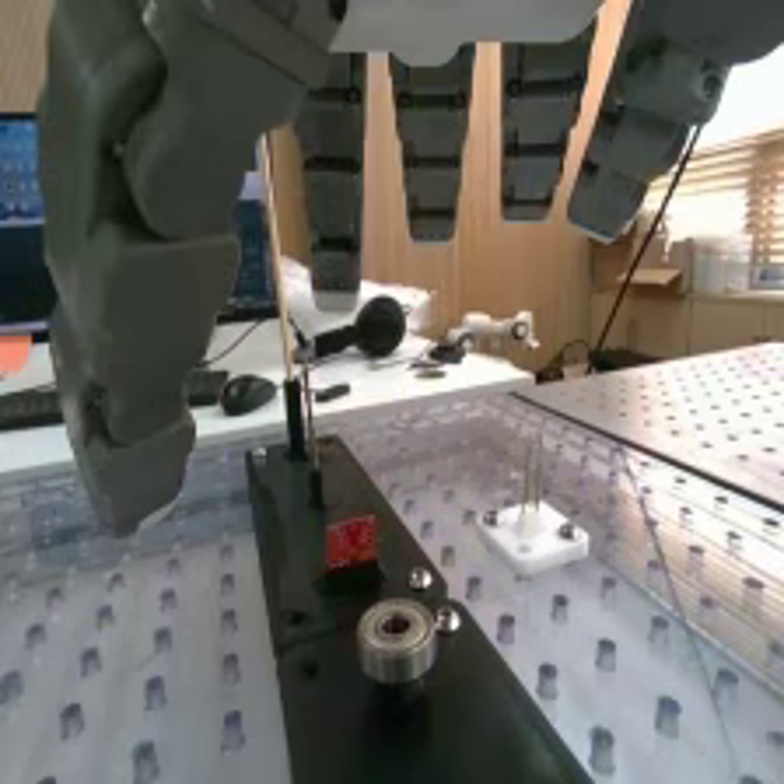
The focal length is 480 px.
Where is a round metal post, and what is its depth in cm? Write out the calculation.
Pixel: (397, 642)
Edge pixels: (358, 642), (435, 642)
Size in the image = 435 − 358 = 77 px
Real size ≈ 2.2 cm
Distance = focal length × real size / size in the image = 480 × 2.2 / 77 = 13.7 cm
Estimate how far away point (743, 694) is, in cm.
14.7
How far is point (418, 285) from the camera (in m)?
2.841
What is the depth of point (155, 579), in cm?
22.2
